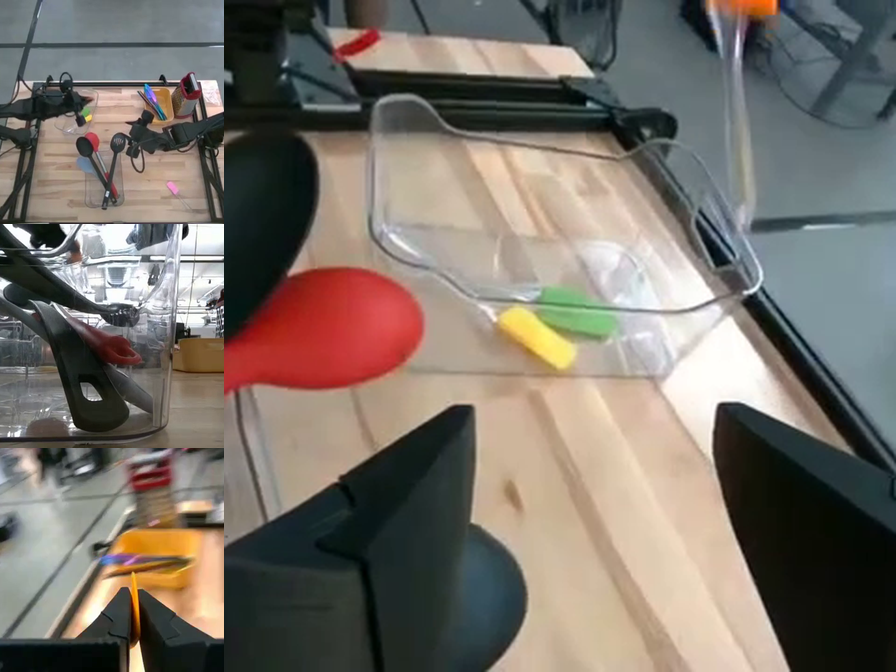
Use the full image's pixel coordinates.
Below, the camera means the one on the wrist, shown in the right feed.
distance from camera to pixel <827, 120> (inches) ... 125
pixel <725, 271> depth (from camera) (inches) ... 23
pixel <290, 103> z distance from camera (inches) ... 20
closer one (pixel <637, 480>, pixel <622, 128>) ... pixel <637, 480>
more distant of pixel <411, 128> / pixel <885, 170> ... pixel <885, 170>
